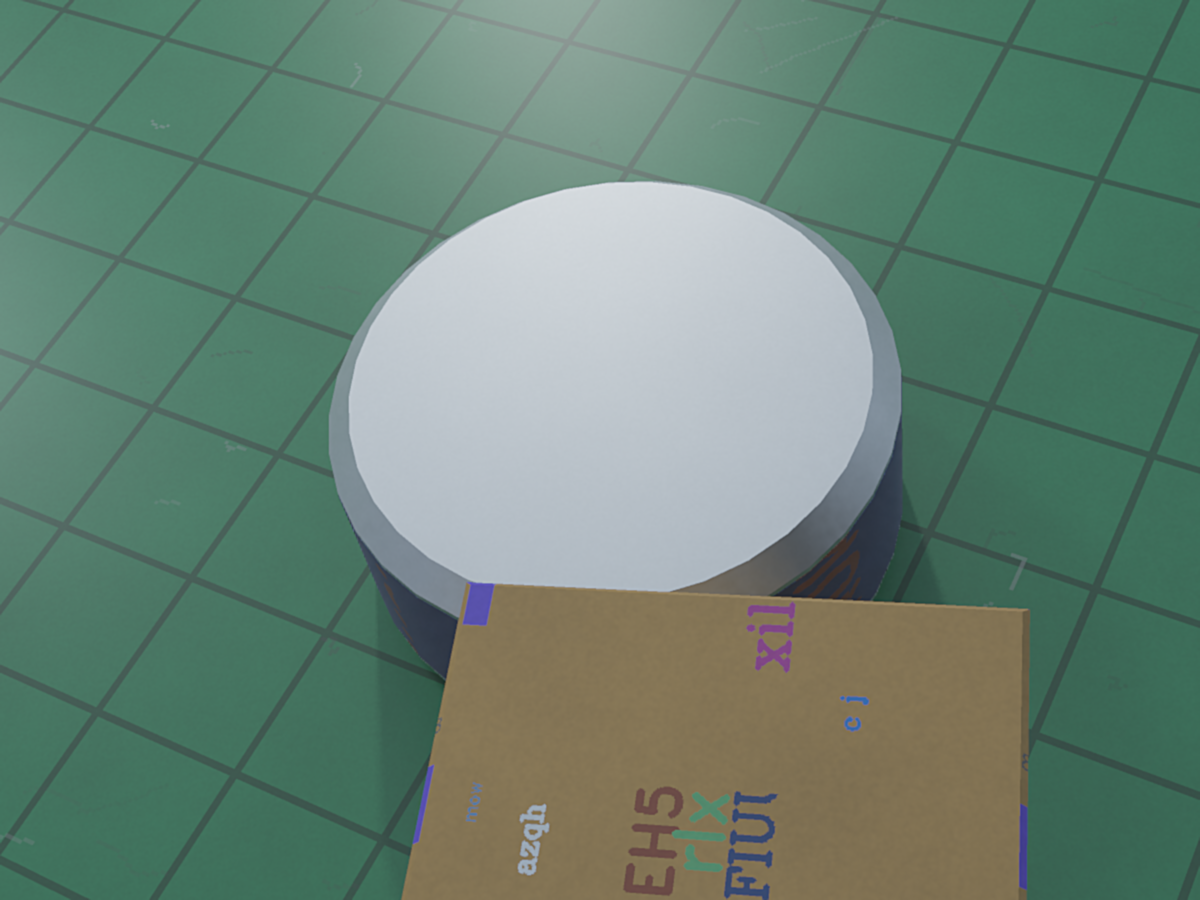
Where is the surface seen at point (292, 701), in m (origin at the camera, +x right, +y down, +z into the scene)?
(-0.047, 0.039, 0.299)

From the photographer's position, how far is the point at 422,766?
28.9 cm

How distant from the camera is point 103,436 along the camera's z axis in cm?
33.4

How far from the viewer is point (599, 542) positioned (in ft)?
0.873

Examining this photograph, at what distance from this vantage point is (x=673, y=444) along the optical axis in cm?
27.4

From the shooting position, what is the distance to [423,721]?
0.963 feet

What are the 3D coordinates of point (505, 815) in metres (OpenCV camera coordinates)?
(-0.010, 0.038, 0.202)

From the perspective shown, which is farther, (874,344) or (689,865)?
(874,344)

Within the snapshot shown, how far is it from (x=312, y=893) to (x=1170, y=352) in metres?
0.160

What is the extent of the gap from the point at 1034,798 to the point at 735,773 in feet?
0.288

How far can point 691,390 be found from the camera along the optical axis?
279 mm

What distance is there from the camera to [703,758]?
0.203m

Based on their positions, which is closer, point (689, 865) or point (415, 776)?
point (689, 865)

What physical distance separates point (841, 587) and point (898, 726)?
2.95 inches

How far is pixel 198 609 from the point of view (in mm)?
311

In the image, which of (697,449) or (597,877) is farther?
(697,449)

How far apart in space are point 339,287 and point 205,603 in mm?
67
